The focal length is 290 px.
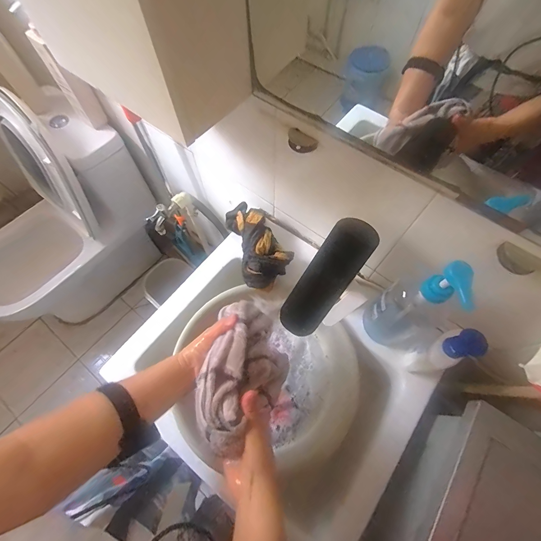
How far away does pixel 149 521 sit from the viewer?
351 millimetres

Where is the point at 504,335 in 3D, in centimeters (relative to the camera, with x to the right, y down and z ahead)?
(44.1, 12.2, 54.6)

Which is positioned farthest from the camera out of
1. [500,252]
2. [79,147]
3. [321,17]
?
[321,17]

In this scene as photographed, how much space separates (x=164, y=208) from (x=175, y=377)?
1.740 feet

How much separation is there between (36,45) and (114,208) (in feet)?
1.467

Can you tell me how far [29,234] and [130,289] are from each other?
0.460 meters

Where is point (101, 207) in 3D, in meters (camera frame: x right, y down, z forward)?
(-0.567, -0.213, 0.971)

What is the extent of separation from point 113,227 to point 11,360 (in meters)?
0.848

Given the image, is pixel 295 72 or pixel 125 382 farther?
pixel 295 72

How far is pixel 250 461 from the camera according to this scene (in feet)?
1.158

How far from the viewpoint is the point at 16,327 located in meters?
1.311

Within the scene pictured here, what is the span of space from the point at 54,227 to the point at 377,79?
186.4 centimetres

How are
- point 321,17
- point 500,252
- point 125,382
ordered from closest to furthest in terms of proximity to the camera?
point 500,252 < point 125,382 < point 321,17

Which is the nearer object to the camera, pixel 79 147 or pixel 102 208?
pixel 79 147

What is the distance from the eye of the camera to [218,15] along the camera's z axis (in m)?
0.455

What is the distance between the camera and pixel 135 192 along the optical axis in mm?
1023

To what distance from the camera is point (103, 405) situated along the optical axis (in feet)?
1.088

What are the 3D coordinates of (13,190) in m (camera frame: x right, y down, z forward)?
(-1.157, -0.361, 1.304)

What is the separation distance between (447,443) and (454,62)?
2.678ft

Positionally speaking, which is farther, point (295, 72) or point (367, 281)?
point (295, 72)

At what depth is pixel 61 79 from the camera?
2.498ft

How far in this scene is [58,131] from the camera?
2.853 ft

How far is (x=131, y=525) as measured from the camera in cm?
33.0
